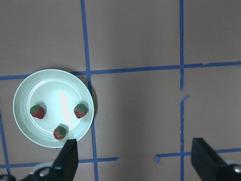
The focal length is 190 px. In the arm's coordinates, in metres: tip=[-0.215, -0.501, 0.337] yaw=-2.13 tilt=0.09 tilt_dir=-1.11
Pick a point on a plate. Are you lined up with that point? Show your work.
Plate: at (56, 88)
Where the gripper would land: (121, 95)
Error right in the image ~ -0.165 m
Error up in the image ~ 0.023 m
Image right, in the arm's axes = (cos(yaw), sin(yaw)) = (cos(-2.13), sin(-2.13)) = (-0.531, -0.848)
Image up, in the arm's axes = (-sin(yaw), cos(yaw)) = (0.848, -0.531)
Move = error right * image right + error up * image up = -0.165 * (-0.531, -0.848) + 0.023 * (0.848, -0.531) = (0.107, 0.128) m
New position = tip + move = (-0.215, -0.501) + (0.107, 0.128) = (-0.108, -0.373) m
Distance to move = sqrt(0.107**2 + 0.128**2) = 0.167 m
Lined up (within 0.02 m)? 0.167 >= 0.02, so no
